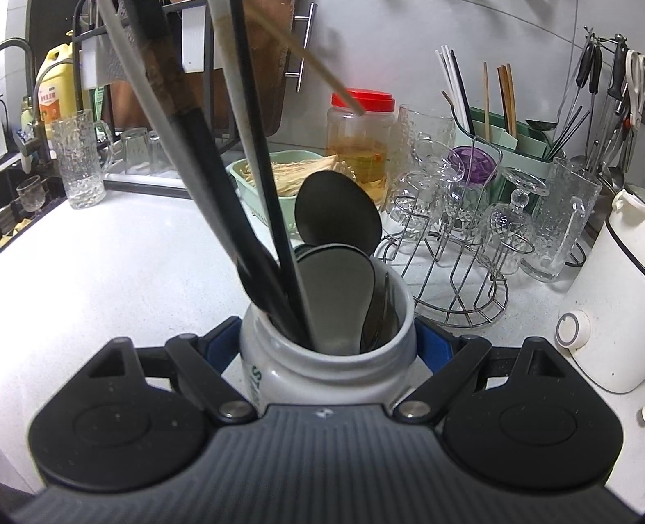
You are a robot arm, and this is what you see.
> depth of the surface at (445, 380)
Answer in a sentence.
The distance between the lens and the surface at (445, 380) is 64 millimeters.
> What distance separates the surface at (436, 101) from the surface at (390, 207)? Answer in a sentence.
The distance of the surface at (436, 101) from the surface at (390, 207) is about 194 millimeters.
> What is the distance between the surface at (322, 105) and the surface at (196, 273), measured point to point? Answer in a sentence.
From the surface at (322, 105) to the surface at (196, 273) it is 342 millimeters.
